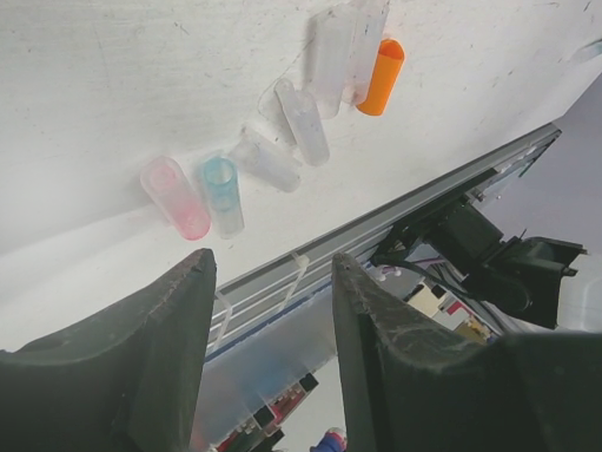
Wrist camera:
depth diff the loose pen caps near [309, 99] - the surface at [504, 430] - 124 mm
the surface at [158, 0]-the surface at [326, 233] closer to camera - the surface at [158, 0]
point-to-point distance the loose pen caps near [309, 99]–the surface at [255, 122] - 21 mm
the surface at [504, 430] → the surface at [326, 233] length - 268 mm
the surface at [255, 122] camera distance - 160 mm
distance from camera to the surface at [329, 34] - 143 mm
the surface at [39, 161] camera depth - 111 mm
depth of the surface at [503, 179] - 656 mm
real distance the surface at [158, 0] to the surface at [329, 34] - 60 mm
